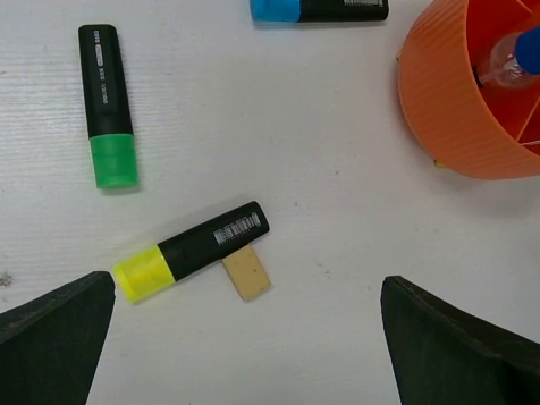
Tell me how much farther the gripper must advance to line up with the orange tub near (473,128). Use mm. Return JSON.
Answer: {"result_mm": 134}
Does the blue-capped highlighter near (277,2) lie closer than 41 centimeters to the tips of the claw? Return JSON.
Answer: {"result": true}
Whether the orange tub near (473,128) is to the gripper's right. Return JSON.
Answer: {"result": true}
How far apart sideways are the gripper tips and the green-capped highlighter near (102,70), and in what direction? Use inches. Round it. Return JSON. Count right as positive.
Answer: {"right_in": -4}
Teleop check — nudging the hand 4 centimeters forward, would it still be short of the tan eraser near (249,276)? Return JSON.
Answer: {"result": true}
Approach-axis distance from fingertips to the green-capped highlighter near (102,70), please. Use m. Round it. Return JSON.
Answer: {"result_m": 0.17}
